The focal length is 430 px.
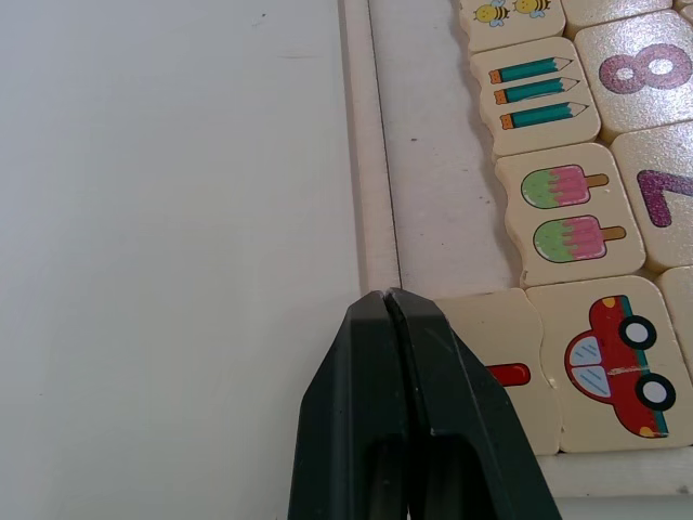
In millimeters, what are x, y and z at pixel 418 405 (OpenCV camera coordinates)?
(11, 22, 63)

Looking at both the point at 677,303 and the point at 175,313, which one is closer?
the point at 677,303

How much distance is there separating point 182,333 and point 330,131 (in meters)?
0.074

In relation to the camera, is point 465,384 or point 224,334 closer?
point 465,384

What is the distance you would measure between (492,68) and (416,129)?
0.027m

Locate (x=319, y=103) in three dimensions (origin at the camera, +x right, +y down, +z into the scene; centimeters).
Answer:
(-0.9, -5.0, 13.6)

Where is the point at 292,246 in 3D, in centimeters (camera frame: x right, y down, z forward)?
(-1.5, -0.4, 12.1)

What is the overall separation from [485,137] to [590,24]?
0.045m

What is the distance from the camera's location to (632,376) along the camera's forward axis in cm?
8.7

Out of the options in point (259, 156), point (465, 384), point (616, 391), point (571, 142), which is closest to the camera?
point (465, 384)

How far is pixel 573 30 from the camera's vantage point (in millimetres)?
120

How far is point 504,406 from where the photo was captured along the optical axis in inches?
2.54

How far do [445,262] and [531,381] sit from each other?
0.110 ft

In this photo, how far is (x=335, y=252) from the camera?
0.383ft

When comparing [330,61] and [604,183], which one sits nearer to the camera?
[604,183]

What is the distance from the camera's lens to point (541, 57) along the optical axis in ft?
0.387

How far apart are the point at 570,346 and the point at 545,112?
0.202 feet

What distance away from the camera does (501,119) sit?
114 millimetres

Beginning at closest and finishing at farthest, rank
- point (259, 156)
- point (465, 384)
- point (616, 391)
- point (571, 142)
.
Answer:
point (465, 384) → point (616, 391) → point (571, 142) → point (259, 156)

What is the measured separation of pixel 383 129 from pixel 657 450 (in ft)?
0.331

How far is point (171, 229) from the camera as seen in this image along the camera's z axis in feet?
0.437

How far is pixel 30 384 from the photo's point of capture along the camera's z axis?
12.6 centimetres

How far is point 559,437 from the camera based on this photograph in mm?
86
